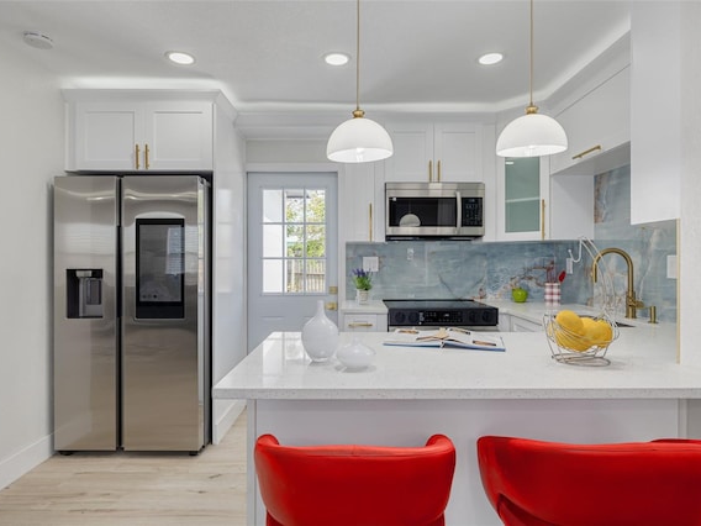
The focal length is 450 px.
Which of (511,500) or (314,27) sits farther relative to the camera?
(314,27)

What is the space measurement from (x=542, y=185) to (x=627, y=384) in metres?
2.38

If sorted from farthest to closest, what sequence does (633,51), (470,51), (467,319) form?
1. (467,319)
2. (470,51)
3. (633,51)

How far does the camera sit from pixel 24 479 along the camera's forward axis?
2560 millimetres

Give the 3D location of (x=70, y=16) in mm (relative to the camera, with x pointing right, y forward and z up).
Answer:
(-1370, 2236, 1208)

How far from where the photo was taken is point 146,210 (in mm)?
2870

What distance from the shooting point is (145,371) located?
289 cm

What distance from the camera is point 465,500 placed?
1404 millimetres

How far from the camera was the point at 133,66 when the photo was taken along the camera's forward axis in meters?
2.81

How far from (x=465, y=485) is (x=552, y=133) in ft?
4.22

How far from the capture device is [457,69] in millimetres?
2832

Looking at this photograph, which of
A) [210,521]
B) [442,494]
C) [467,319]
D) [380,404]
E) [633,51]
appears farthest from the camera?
[467,319]

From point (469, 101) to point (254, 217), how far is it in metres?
1.98

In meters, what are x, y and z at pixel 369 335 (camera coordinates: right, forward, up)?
(0.09, 2.10, -0.34)

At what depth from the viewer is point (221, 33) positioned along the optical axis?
2.39m

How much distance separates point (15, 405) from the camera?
2558mm

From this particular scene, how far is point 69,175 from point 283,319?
1.88 m

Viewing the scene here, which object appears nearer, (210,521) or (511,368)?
(511,368)

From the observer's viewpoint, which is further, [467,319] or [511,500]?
[467,319]

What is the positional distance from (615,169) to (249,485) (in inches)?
118

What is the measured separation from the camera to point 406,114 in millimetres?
3504

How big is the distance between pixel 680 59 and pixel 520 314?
1.88 meters

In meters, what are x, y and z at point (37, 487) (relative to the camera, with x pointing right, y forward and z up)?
(-1.70, 2.48, -1.22)
